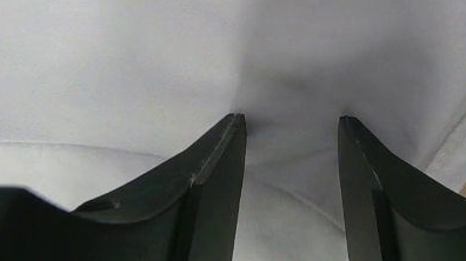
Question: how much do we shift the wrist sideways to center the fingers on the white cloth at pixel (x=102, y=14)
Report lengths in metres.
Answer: Roughly 0.063 metres to the left.

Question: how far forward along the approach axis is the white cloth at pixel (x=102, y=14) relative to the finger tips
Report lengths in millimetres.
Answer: It's 32 millimetres.

